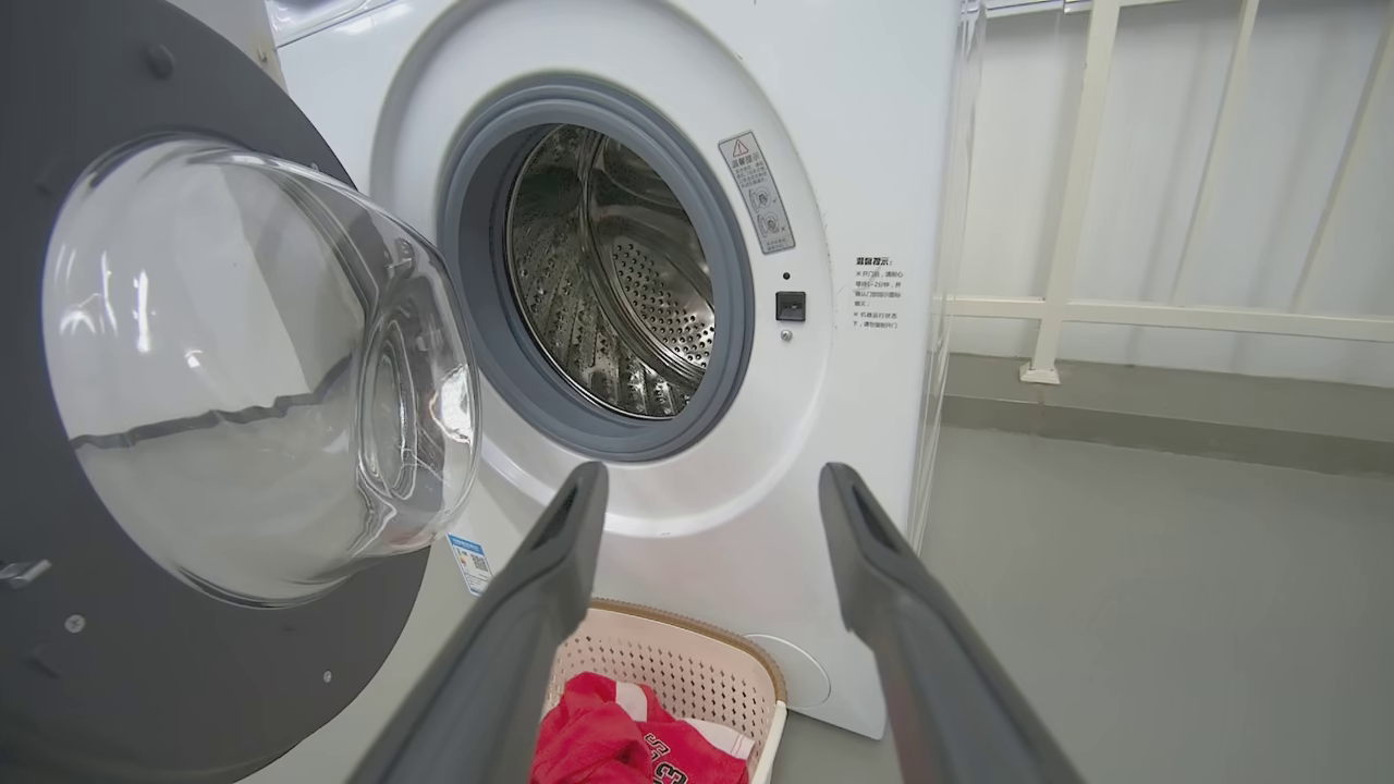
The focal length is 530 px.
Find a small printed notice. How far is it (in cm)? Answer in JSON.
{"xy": [878, 292], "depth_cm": 34.7}
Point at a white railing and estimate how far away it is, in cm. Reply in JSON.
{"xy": [1052, 308], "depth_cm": 108.4}
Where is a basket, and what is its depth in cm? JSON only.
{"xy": [713, 678], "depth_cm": 55.8}
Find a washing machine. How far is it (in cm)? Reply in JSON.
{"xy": [684, 112], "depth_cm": 36.6}
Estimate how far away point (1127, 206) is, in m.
1.022
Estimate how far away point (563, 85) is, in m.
0.396
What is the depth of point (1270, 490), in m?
0.880
